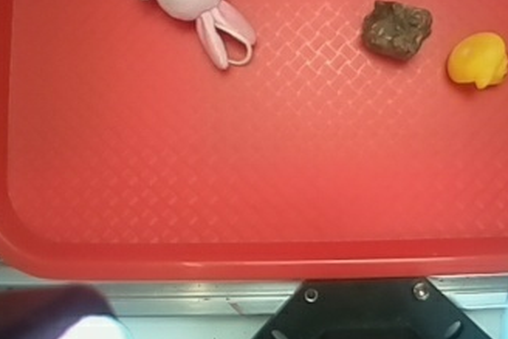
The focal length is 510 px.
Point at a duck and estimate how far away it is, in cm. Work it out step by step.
Position in the image: (477, 61)
Edges: (478, 33), (478, 89)
Size in the image = 89 - 33 = 56 px
Actual size ≈ 3.1 cm
Distance = focal length × actual size / size in the image = 510 × 3.1 / 56 = 28.2 cm
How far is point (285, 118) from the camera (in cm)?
29.4
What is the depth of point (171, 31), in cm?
29.7
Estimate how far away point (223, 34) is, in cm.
29.6
